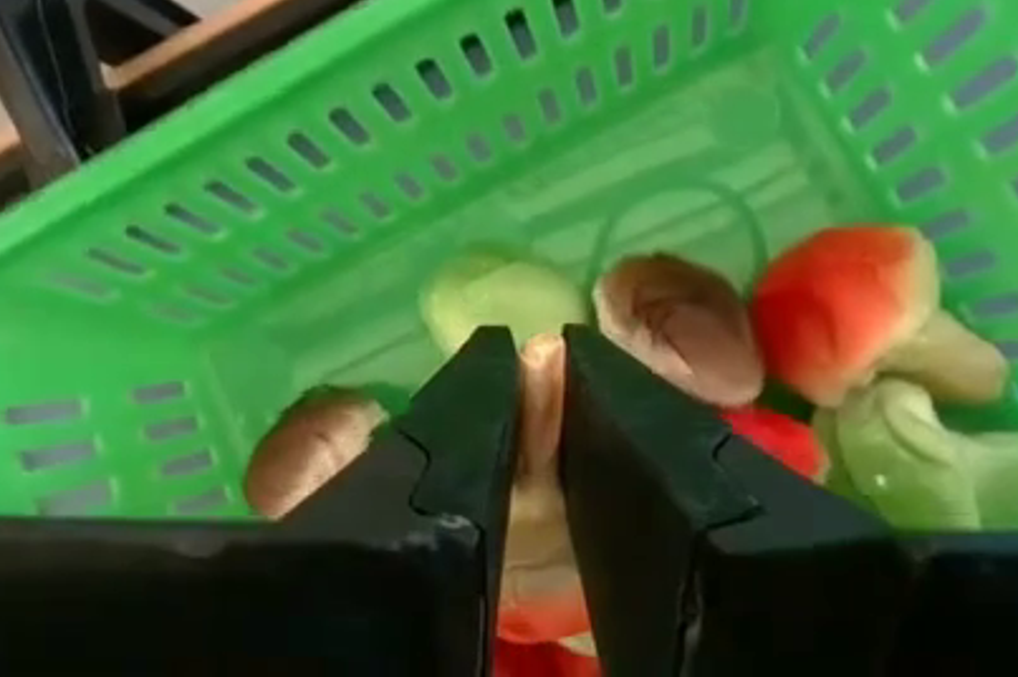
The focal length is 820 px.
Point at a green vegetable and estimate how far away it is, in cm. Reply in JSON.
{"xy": [491, 289], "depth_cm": 12.9}
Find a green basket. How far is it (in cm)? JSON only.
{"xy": [789, 34], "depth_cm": 13.7}
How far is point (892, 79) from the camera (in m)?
0.118
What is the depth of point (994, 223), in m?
0.113
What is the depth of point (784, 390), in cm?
12.9
